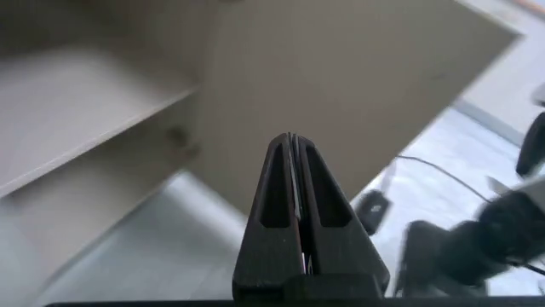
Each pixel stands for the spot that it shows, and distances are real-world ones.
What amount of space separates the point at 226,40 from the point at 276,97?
0.133m

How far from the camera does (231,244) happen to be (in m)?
0.818

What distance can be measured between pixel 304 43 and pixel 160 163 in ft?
1.640

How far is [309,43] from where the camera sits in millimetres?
430

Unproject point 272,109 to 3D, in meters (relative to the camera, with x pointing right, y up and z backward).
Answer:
(0.003, 0.089, -0.532)

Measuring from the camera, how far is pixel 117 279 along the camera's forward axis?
64.1 centimetres

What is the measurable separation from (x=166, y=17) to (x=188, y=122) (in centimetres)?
22.6

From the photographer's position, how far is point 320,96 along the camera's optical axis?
47.1 cm

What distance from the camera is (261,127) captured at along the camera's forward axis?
57.1 cm

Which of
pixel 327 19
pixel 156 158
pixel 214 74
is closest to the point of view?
pixel 327 19

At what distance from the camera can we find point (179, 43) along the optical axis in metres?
0.538

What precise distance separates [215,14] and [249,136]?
241 millimetres

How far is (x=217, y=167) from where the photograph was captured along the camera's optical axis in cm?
70.9

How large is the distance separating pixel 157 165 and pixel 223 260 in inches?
12.53

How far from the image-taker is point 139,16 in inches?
21.38

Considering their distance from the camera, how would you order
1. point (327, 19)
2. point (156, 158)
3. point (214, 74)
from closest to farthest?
point (327, 19) < point (214, 74) < point (156, 158)

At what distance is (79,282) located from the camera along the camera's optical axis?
603mm

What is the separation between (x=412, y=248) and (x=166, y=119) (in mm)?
601

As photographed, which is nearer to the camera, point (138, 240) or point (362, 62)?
point (362, 62)

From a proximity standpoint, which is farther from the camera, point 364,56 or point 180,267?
point 180,267

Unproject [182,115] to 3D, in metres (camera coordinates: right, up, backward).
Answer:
(-0.209, 0.095, -0.653)

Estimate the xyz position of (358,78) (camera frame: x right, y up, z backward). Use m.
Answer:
(0.132, 0.119, -0.423)

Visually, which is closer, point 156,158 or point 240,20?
point 240,20
